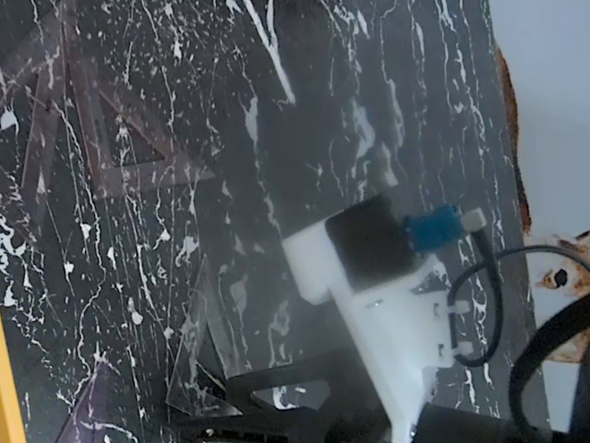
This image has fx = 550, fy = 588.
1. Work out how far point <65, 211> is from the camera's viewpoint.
10.3 inches
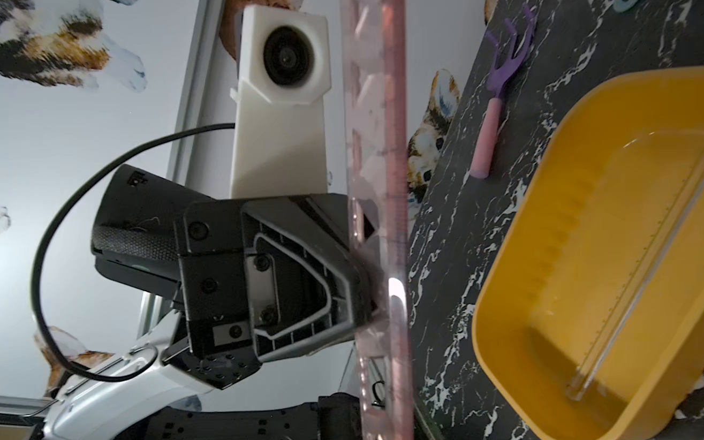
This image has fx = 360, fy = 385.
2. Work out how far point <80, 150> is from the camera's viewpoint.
24.2 inches
